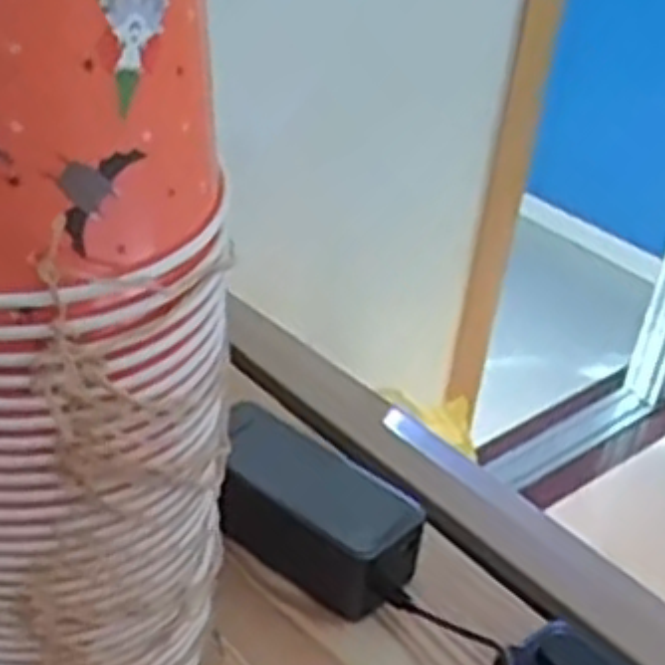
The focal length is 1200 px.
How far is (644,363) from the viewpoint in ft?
6.71

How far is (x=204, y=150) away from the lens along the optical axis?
1.400 feet

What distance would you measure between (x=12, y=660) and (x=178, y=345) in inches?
6.49

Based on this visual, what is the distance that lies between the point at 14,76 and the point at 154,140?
0.170 ft

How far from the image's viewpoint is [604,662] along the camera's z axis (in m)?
0.56

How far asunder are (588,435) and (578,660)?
60.77 inches

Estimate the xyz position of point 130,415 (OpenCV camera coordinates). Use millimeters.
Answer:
(-71, 29, 419)

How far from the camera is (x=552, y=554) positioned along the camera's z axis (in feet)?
2.19

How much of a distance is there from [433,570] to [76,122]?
35.5 cm

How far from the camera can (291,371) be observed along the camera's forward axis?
78.1 cm

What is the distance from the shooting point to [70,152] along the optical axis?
37.3 centimetres

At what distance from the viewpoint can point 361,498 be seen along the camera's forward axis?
63.3cm

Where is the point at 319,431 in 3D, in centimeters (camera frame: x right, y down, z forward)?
(-0.8, 6.0, 73.6)

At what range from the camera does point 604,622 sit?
637mm

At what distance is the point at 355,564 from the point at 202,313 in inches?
7.64

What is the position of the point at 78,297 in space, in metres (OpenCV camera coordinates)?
(-0.082, -0.011, 0.386)

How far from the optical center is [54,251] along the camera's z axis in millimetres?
378
